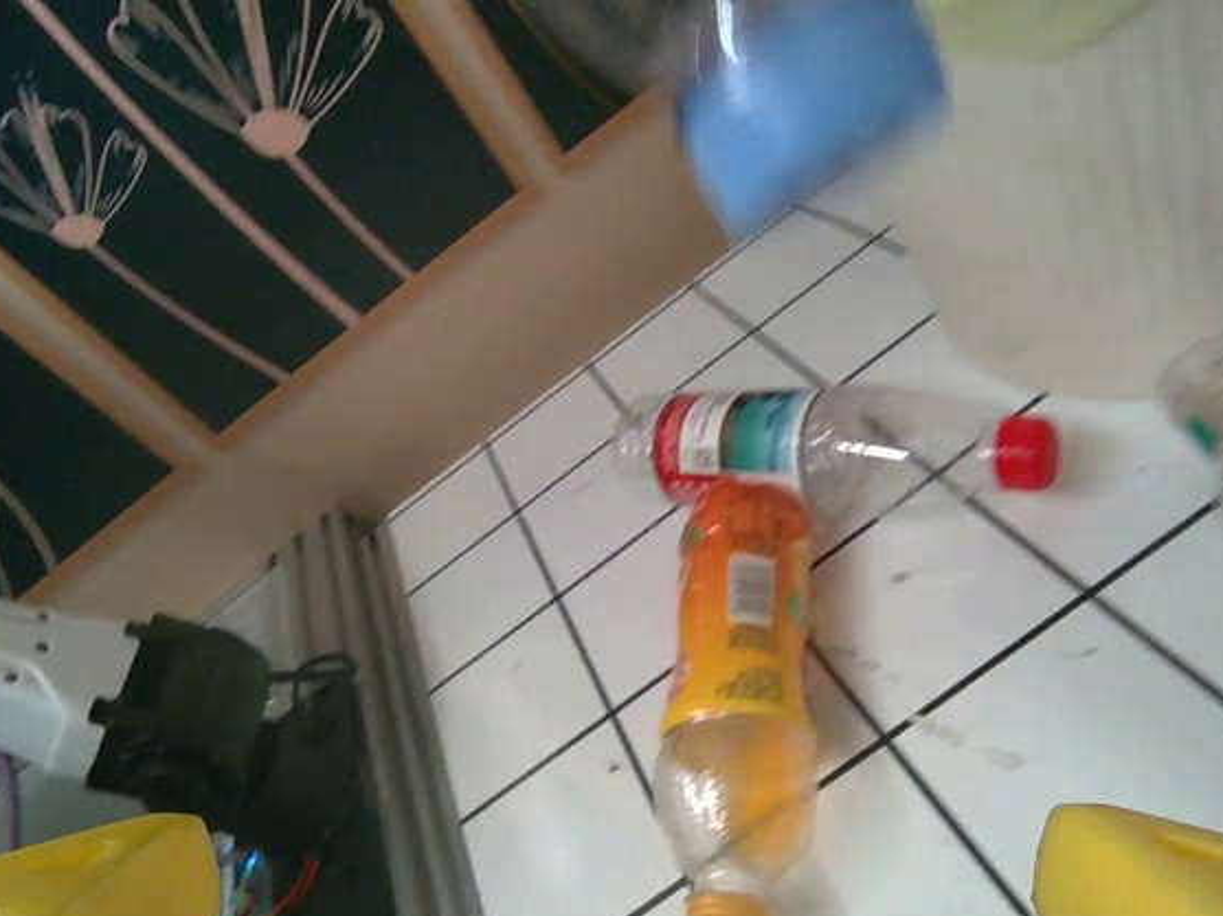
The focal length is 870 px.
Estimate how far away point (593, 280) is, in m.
0.716
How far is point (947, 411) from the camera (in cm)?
44.4
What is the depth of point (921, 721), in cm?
35.0
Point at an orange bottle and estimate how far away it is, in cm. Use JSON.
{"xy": [734, 769], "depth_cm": 32.1}
